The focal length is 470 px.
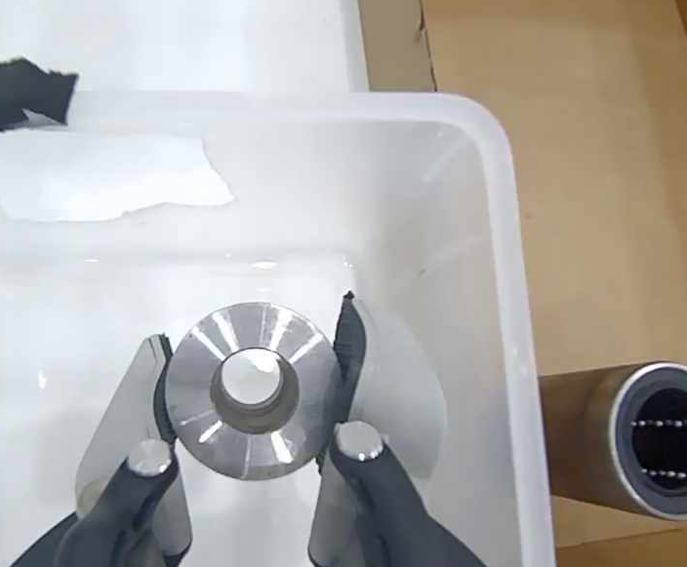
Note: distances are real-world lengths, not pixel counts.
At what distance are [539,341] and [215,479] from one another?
0.162 m

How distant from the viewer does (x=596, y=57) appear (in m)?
0.283

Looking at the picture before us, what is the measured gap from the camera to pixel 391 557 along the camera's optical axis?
68 mm

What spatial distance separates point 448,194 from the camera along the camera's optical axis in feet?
0.488

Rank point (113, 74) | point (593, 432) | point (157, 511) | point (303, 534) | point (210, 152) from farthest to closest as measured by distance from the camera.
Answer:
point (113, 74) > point (303, 534) > point (593, 432) > point (210, 152) > point (157, 511)

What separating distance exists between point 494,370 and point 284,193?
0.089 metres

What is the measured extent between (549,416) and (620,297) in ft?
0.324

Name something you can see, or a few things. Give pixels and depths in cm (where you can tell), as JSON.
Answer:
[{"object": "black bore", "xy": [648, 438], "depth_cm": 17.2}, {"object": "tub", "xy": [511, 330], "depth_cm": 12.5}, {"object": "metal ring", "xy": [223, 438]}]

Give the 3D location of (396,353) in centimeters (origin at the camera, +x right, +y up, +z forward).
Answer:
(1.1, -1.6, 10.7)

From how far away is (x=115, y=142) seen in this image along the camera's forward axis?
0.123 meters

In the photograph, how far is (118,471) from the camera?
7.7 centimetres

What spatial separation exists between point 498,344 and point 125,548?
0.098 m

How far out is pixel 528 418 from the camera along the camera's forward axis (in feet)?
0.391

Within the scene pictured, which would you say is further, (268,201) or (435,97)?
(268,201)

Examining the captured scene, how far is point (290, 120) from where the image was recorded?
12.8cm

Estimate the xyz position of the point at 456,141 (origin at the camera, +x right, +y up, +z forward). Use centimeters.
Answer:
(3.0, 3.9, 14.0)

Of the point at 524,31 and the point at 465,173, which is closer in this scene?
the point at 465,173

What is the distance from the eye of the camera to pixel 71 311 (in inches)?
7.31
